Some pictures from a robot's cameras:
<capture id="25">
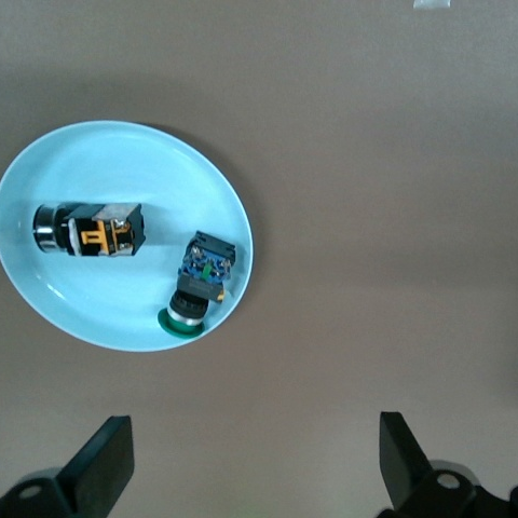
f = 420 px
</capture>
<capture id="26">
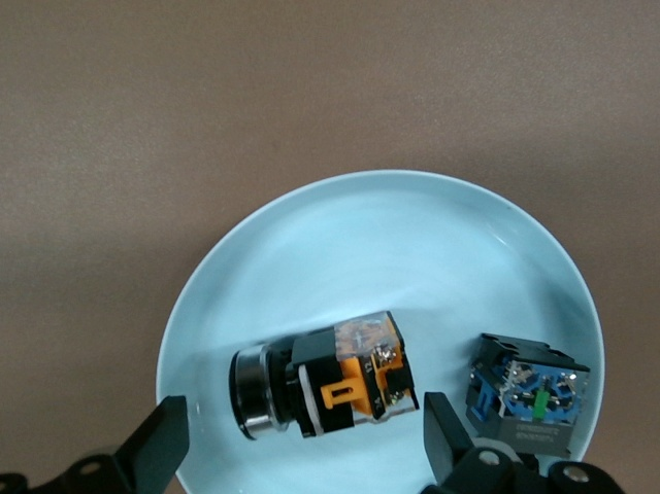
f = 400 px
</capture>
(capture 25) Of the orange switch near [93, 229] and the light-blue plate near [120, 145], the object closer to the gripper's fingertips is the orange switch.
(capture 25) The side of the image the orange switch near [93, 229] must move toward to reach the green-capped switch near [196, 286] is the right.
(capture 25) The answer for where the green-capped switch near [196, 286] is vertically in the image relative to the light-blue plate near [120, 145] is down.
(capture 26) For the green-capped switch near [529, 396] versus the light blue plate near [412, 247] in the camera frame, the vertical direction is down.
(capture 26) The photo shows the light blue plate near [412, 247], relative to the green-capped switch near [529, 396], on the left.
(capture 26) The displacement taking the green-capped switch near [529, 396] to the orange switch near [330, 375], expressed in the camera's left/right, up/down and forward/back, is 7.8 cm left, 1.2 cm up and 1.3 cm back.
